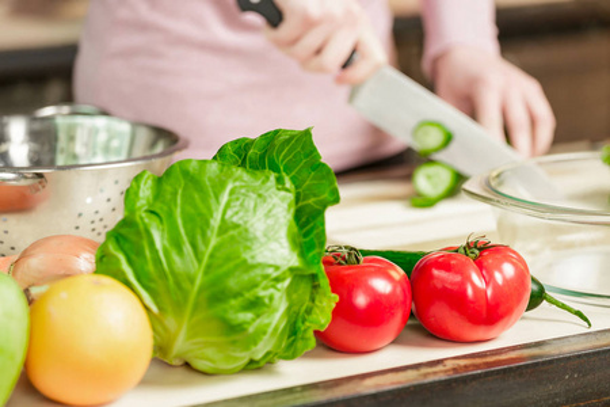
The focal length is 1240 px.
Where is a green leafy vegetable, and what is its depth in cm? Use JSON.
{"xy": [229, 253], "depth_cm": 75.6}
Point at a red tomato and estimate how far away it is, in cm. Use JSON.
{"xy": [471, 293], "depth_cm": 81.5}
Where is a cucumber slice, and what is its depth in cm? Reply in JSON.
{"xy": [435, 181], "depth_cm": 130.9}
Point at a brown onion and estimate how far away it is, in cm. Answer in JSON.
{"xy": [54, 259], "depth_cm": 80.8}
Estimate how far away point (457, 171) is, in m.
1.331
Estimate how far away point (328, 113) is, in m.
1.443
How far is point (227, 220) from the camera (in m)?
0.760
